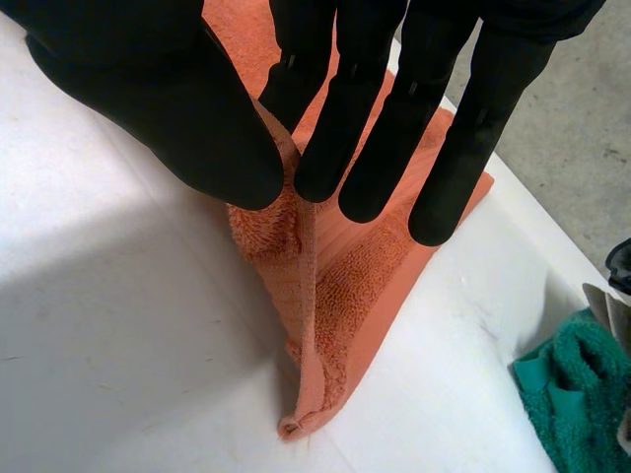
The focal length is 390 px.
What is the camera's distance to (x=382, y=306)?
0.207m

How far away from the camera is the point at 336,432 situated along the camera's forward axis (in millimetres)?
155

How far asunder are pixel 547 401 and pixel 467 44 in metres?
0.503

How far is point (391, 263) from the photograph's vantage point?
0.751 ft

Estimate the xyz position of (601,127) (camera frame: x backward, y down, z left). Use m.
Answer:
(-0.504, -0.139, -0.380)

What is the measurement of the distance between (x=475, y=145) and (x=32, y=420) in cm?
14.9

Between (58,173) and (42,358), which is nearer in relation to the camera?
(42,358)

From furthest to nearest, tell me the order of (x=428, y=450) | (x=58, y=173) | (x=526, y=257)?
(x=526, y=257)
(x=428, y=450)
(x=58, y=173)

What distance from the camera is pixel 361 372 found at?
177 millimetres

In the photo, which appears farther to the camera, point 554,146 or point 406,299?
point 554,146

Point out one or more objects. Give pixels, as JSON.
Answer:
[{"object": "towel", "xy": [335, 326]}]

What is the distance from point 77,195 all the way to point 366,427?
0.491 ft

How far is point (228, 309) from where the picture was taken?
15.6 cm

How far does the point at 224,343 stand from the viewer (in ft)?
0.485

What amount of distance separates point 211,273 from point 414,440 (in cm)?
11.9

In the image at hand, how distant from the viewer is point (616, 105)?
489 millimetres

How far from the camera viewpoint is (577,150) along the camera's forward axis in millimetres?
526

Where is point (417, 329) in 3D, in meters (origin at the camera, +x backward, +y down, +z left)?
(-0.221, 0.055, -0.060)
